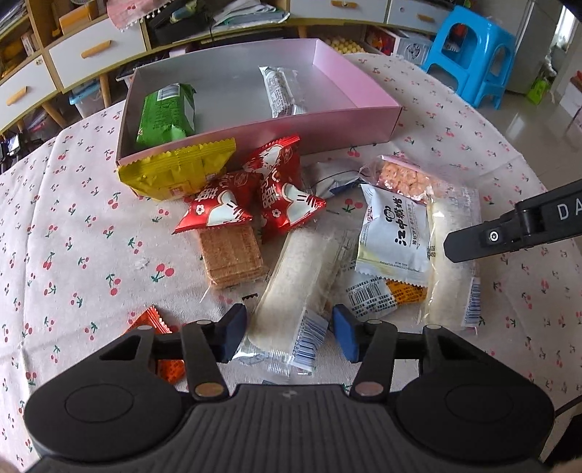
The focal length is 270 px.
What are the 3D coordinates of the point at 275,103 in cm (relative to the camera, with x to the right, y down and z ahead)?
(-1.2, -13.2, 22.5)

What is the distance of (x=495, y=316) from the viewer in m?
0.163

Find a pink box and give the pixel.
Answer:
(327, 124)

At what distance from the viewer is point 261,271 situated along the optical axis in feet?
0.536

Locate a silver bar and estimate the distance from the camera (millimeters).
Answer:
(282, 91), 226 millimeters

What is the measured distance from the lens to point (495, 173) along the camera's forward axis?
9.41 inches

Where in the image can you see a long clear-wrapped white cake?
[298, 291]

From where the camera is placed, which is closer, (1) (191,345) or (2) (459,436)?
(2) (459,436)

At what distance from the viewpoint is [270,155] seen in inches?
7.86

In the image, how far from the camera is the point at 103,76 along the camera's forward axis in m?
0.690

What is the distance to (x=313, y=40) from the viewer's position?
0.967 ft

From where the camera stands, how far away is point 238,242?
6.47 inches

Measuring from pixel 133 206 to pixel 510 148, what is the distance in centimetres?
44.0

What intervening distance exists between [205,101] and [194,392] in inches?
11.96

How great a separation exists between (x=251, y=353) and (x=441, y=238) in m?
0.131

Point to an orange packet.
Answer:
[156,328]

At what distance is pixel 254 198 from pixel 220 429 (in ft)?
0.530

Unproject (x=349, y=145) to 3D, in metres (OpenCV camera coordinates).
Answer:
(0.057, -0.095, 0.238)

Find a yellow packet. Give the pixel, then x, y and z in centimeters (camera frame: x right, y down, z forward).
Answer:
(178, 171), at (-5.9, -4.1, 13.4)

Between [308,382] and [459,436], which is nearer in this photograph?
[459,436]

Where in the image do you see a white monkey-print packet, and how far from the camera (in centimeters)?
[395, 233], 17.2 centimeters

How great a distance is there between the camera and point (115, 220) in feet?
0.620

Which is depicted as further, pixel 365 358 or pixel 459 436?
pixel 365 358
